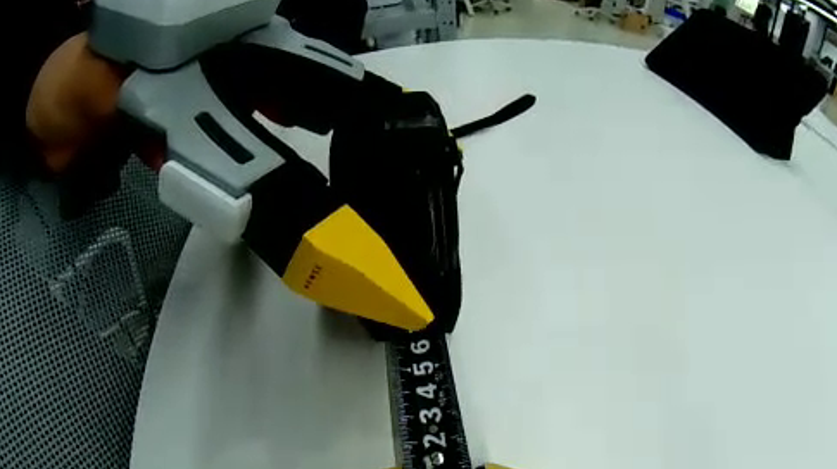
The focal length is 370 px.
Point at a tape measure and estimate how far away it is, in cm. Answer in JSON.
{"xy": [434, 452], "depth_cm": 10.9}
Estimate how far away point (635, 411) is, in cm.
13.1
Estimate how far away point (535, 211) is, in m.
0.198
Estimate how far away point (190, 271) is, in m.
0.194
